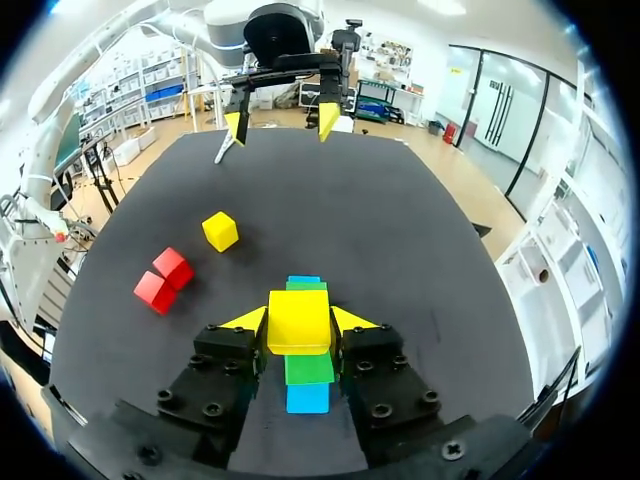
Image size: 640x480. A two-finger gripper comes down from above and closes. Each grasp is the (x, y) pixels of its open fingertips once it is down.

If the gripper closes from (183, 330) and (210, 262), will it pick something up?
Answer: No

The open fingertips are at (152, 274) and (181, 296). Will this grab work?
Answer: Yes

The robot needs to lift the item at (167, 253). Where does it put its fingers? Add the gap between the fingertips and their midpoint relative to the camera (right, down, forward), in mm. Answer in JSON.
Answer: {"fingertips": [[157, 320], [186, 256]], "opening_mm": 84, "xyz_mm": [-146, 59, 191]}

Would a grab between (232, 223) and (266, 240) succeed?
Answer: No

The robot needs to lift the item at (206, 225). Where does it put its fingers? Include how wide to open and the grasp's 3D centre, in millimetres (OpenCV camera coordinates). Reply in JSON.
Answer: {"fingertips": [[199, 253], [245, 222]], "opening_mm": 73, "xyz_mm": [-102, 6, 245]}

